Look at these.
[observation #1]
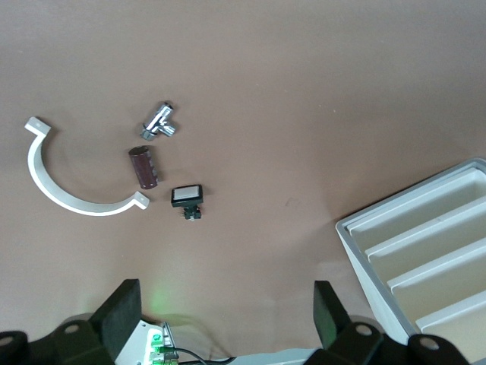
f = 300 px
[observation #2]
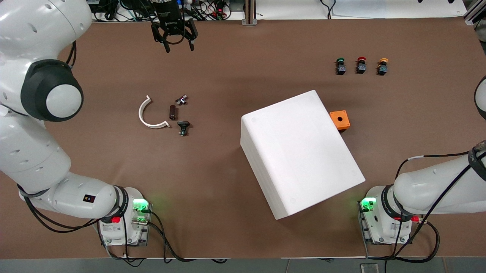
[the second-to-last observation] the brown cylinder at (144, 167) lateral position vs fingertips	left: 13.9 cm
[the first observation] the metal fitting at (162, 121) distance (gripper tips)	30.5 cm
